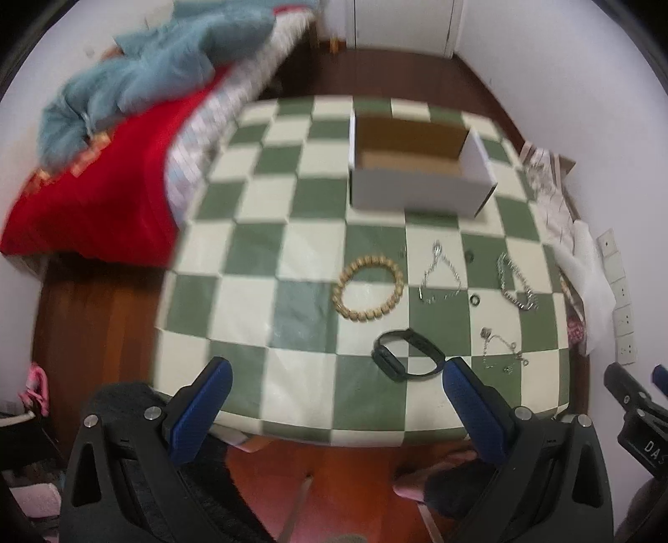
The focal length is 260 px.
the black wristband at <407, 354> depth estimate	24.5 cm
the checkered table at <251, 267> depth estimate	28.4 cm
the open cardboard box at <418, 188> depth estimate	26.8 cm
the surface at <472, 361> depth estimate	23.8 cm
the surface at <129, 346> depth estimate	69.4 cm
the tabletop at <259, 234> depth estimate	30.0 cm
